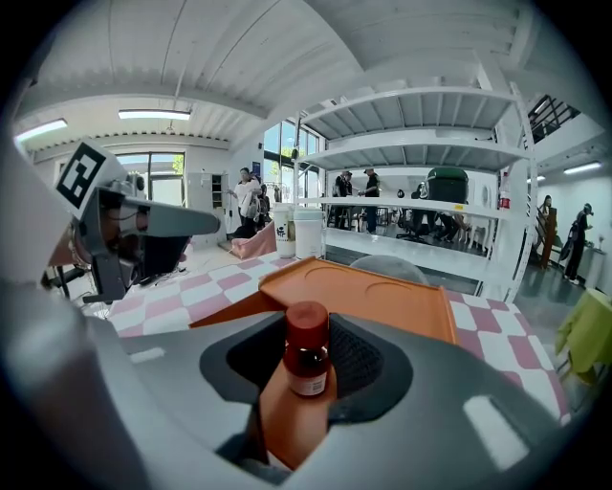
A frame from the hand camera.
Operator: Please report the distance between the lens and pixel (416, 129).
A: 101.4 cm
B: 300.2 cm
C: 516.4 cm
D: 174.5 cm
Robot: A
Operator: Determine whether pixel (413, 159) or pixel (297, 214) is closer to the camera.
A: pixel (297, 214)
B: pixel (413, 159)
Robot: A
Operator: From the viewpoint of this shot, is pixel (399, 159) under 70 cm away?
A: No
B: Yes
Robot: A
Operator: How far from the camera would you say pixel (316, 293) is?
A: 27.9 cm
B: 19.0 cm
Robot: B
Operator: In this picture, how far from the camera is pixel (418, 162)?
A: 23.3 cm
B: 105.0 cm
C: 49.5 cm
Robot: B
